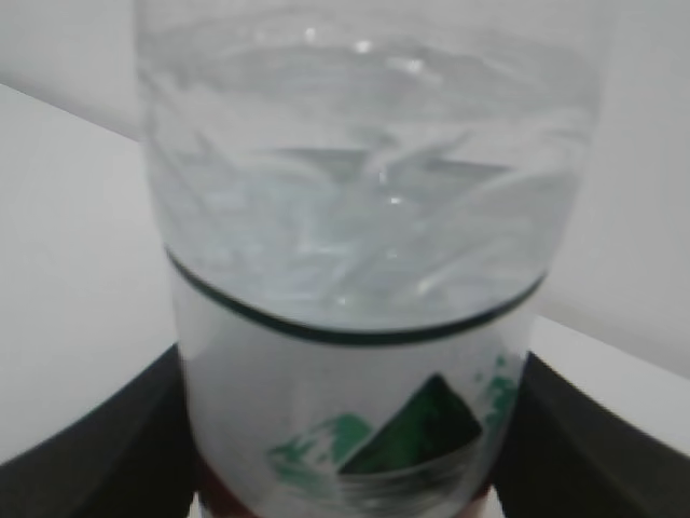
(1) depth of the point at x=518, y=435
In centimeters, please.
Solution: 9.2 cm
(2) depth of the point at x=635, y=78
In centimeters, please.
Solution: 21.6 cm
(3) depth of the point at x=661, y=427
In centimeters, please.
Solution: 21.0 cm
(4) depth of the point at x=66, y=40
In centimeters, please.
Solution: 44.2 cm
